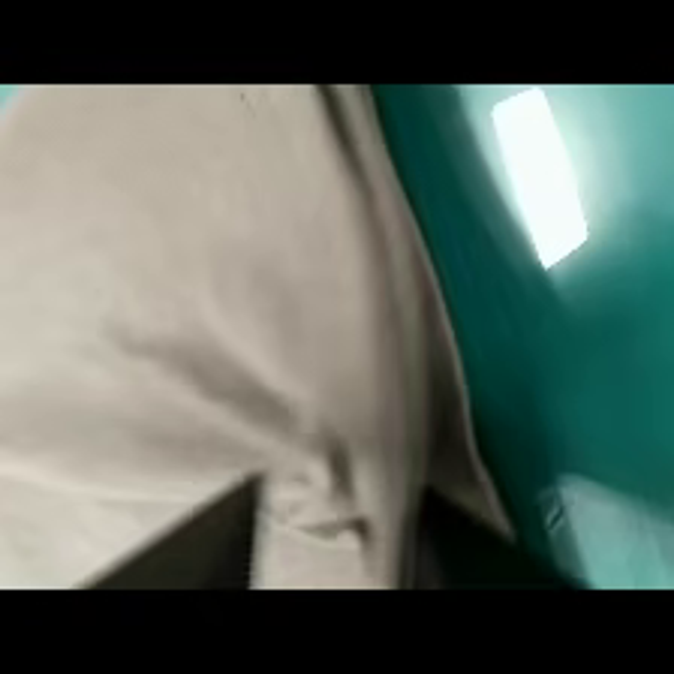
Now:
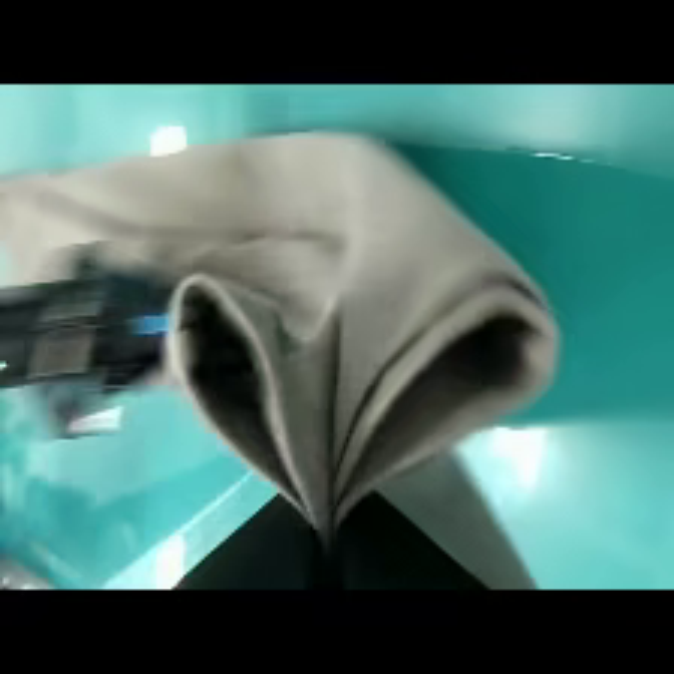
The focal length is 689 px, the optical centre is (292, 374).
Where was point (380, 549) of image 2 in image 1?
on the gripper
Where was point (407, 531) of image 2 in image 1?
on the gripper
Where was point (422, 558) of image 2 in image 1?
on the gripper
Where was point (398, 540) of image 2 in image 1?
on the gripper
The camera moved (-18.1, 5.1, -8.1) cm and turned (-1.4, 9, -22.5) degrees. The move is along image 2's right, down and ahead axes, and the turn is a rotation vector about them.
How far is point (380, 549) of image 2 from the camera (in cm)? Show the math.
Same point in image 1: it moves with the camera, so can't triangulate
Estimated depth ~ 14.3 cm
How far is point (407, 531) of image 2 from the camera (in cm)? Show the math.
Same point in image 1: it moves with the camera, so can't triangulate
Estimated depth ~ 14.9 cm
